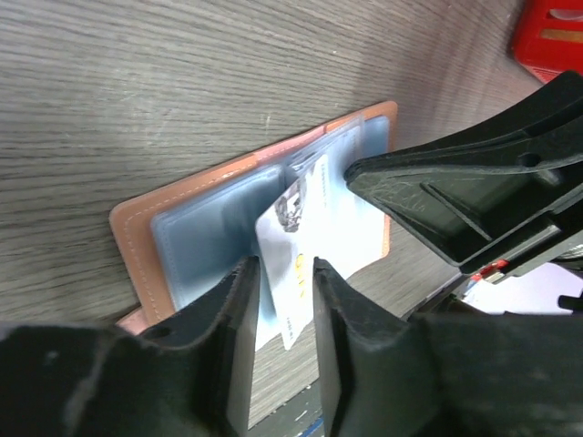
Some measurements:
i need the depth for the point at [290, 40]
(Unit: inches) 5.3 in
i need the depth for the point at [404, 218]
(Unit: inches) 7.2 in
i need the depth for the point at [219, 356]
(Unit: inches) 2.6 in
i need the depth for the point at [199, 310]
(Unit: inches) 3.4 in
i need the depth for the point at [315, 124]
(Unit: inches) 6.4 in
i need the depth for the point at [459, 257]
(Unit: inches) 7.5 in
